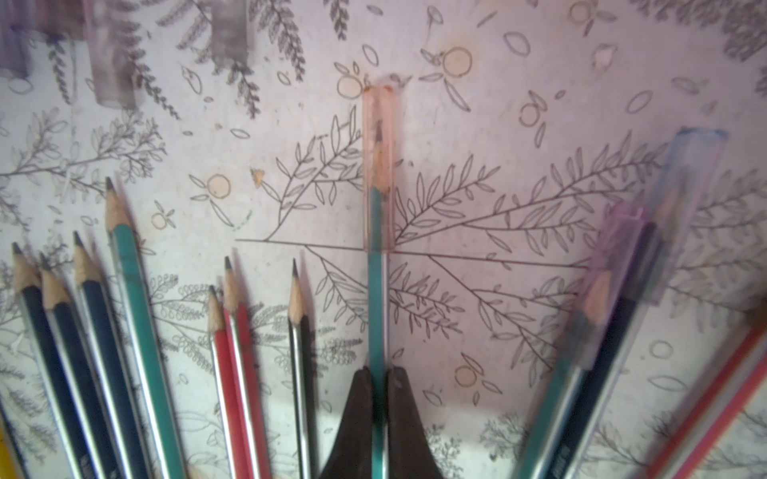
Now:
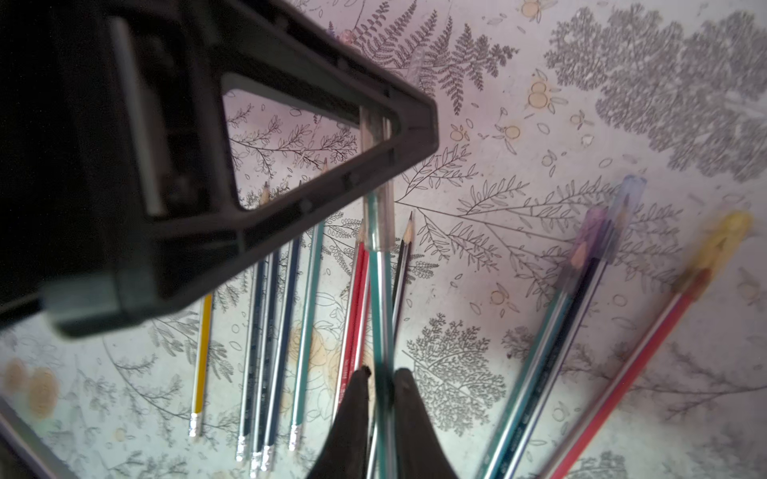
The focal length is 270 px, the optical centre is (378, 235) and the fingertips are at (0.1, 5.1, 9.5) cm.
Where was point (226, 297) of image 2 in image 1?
[36, 442]
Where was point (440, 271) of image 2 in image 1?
[366, 349]
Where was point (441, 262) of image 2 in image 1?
[365, 334]
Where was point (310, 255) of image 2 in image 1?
[143, 356]
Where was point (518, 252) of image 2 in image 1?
[491, 298]
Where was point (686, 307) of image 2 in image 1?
out of view
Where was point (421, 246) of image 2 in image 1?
[326, 313]
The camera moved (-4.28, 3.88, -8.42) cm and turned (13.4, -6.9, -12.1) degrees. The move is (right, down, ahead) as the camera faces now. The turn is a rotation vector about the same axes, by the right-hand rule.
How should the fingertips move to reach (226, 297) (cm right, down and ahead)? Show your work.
In image 1: (36, 442)
Lens distortion: small
Without the rotation = (36, 442) rotated by (-13.4, 6.9, 12.1) degrees = (18, 435)
Shift in x = 18 − 226 = -208 px
Pixels from centre = 18 − 378 = -360 px
Depth = (focal length × move right − pixels from centre × move ahead) / shift = (270 × (-4.28) − (-360) × (-8.42)) / (-208) = (-1155.6 − 3031.2) / (-208) = -4186.8 / (-208) = 20.1 cm
Right of the camera ≈ -11.4 cm
Down from the camera ≈ 4.3 cm
From the fingertips = (right, down, depth) − fingertips = (-11.4, 4.3, 20.1) − (0.1, 5.1, 9.5) = (-11.5, -0.8, 10.6) cm
Would closing now pinch that exact spot? no
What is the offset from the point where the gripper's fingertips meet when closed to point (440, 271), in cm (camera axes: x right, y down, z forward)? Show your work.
In image 1: (366, 349)
Lens distortion: small
Without the rotation = (366, 349) rotated by (-13.4, 6.9, 12.1) degrees = (365, 430)
Shift in y = 430 − 271 = 159 px
Pixels from centre = 430 − 235 = 195 px
Depth = (focal length × move down − pixels from centre × move ahead) / shift = (270 × 3.88 − 195 × (-8.42)) / 159 = (1047.6 − (-1641.9)) / 159 = 2689.5 / 159 = 16.9 cm
Right of the camera ≈ 3.8 cm
Down from the camera ≈ 2.1 cm
From the fingertips = (right, down, depth) − fingertips = (3.8, 2.1, 16.9) − (0.1, 5.1, 9.5) = (3.7, -3.0, 7.4) cm
Would closing now pinch that exact spot? no
